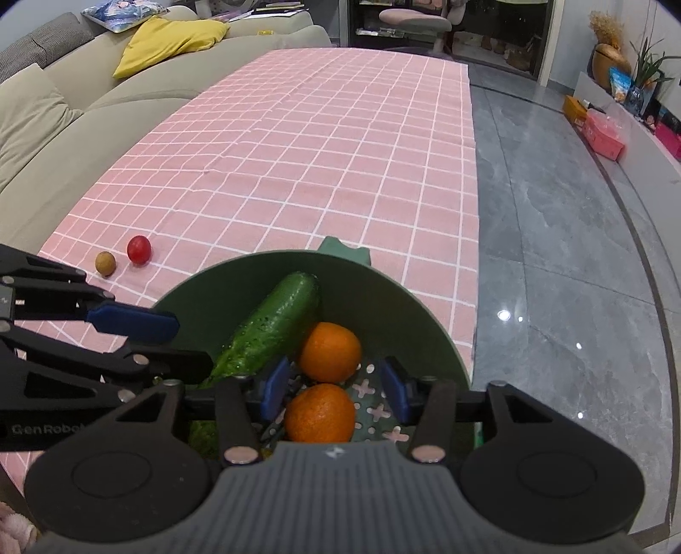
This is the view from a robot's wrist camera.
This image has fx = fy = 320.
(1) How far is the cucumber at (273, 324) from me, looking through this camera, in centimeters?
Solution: 17.2 centimeters.
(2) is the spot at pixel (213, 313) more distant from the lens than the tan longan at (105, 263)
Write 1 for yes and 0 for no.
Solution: 0
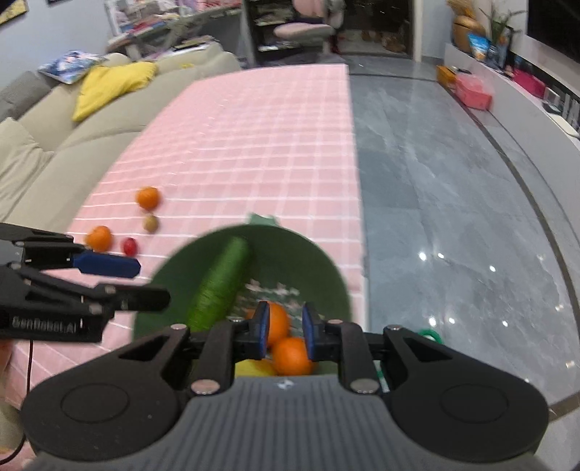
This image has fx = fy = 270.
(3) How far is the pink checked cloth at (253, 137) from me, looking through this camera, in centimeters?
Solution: 53.3 centimeters.
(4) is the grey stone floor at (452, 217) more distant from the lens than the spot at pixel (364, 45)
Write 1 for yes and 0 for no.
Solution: 0
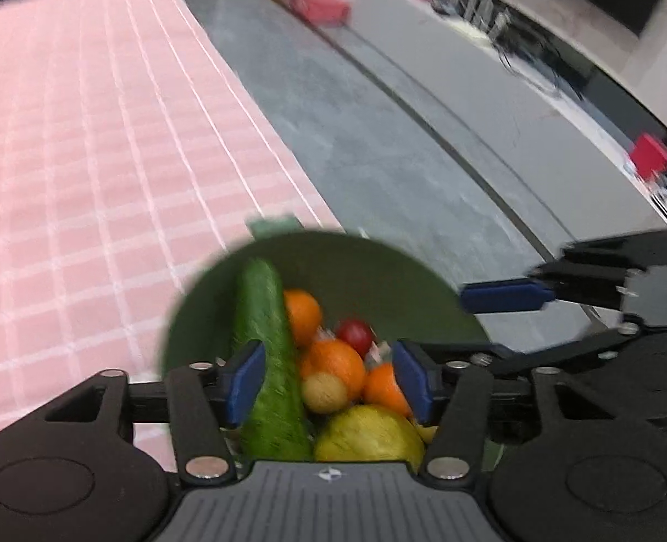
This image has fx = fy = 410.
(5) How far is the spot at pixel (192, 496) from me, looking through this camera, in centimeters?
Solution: 5.4 centimeters.
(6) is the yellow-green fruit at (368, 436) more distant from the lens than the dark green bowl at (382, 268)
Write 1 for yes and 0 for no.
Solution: 0
